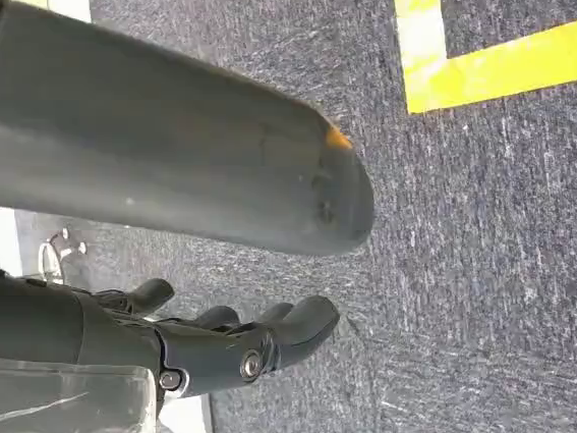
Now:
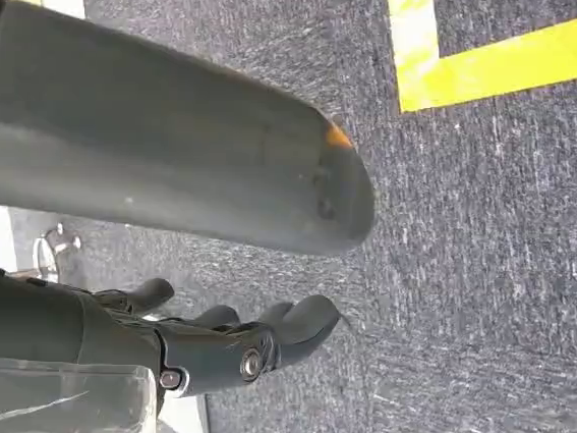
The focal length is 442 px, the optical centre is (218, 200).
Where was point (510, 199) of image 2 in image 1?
[520, 201]
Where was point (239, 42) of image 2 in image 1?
[245, 45]
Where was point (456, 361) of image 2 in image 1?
[466, 366]
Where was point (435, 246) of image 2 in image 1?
[443, 249]
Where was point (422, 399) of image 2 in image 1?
[431, 406]
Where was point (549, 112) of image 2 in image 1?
[559, 112]
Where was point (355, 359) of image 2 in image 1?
[362, 364]
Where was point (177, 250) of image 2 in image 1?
[182, 254]
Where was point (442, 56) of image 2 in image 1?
[449, 57]
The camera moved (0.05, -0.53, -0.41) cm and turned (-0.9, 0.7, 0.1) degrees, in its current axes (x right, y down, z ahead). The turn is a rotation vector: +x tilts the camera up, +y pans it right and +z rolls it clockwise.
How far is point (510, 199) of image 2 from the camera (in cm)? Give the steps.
Match in image 1: (520, 201)
Lens distortion: small
Without the rotation = (520, 201) rotated by (0.9, -0.7, -0.1) degrees = (512, 194)
Shift in y = 194 - 199 = -5 px, too small to triangulate
Depth ~ 47.3 cm
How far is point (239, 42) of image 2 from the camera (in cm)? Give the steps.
Match in image 1: (245, 45)
Lens distortion: small
Without the rotation = (245, 45) rotated by (0.9, -0.7, -0.1) degrees = (239, 37)
Shift in y = 37 - 42 = -5 px, too small to triangulate
Depth ~ 76.8 cm
